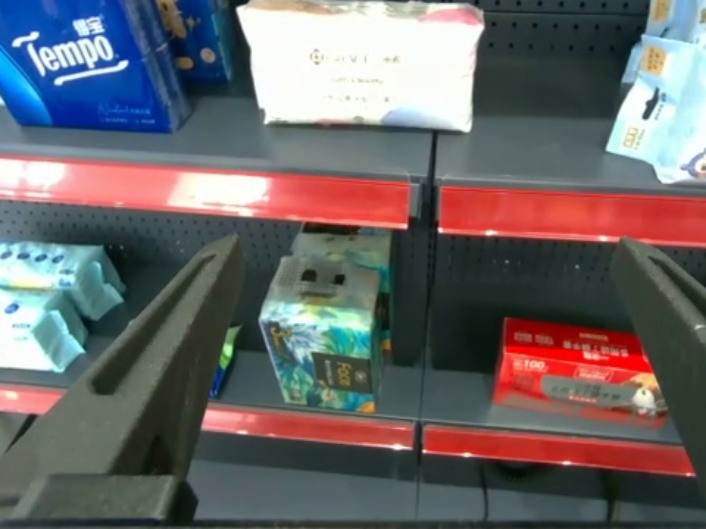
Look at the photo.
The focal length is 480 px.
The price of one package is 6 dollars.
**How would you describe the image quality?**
Slightly soft, with glare on the red strips

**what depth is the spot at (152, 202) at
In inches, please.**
17.5

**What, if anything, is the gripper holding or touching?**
The gripper does not appear to be holding anything.

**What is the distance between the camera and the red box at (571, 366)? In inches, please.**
23.5

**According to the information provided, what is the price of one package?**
The price of one package is 6 dollars.

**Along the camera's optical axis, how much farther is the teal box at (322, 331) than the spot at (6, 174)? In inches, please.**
3.8

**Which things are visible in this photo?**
Packaged goods, shelves and gripper fingers

